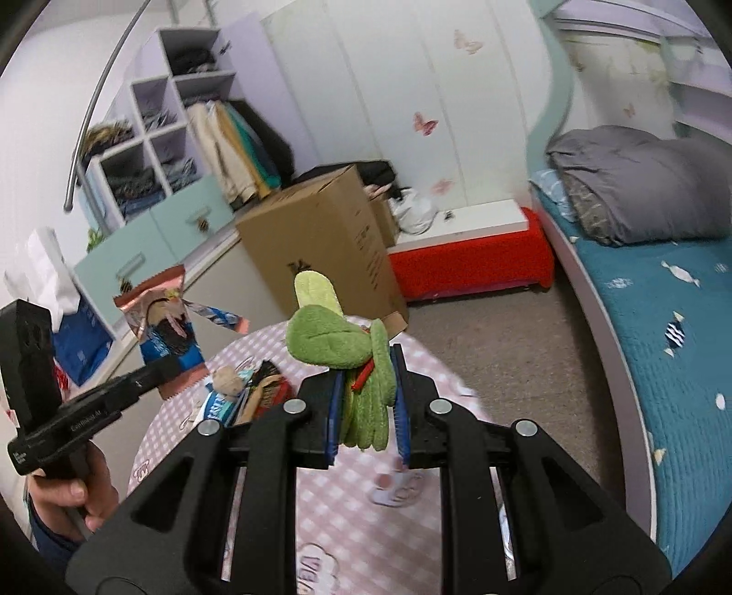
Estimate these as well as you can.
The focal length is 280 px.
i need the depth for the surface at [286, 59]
Close to 1.151 meters.
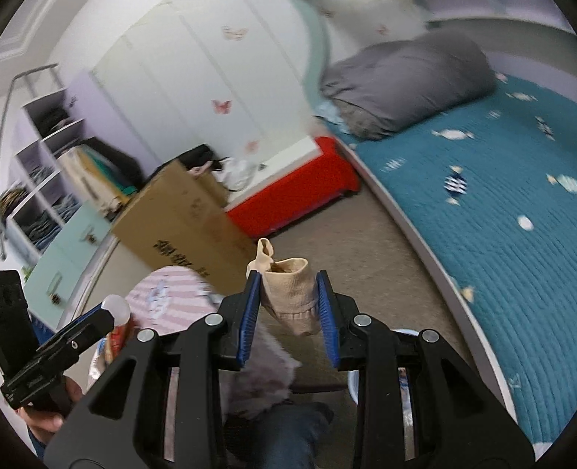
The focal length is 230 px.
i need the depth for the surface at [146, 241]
Close to 1.008 meters.
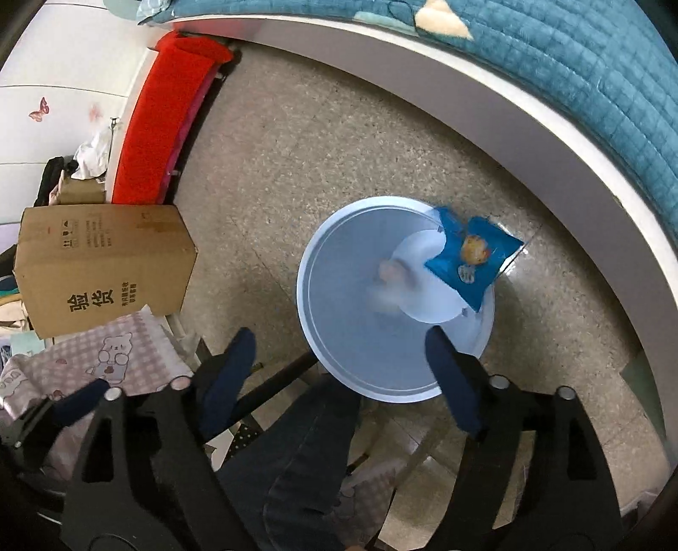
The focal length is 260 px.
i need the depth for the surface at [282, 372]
Close to 0.397 meters.
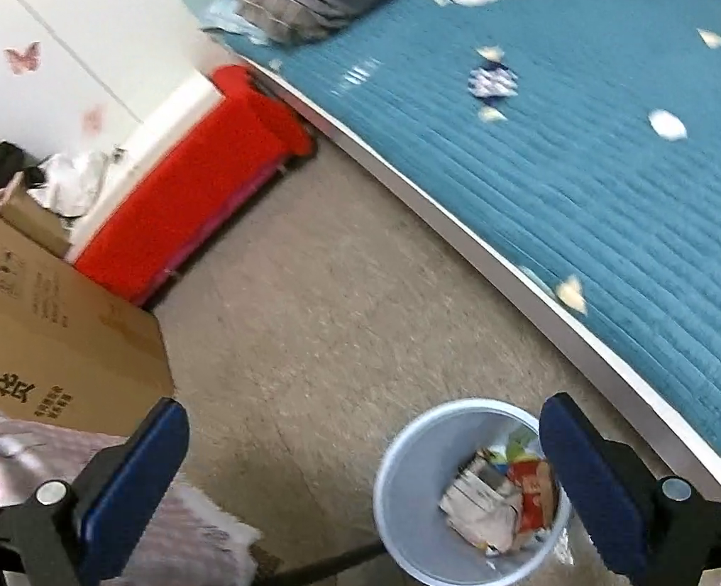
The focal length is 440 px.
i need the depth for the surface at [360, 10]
Close to 0.757 meters.
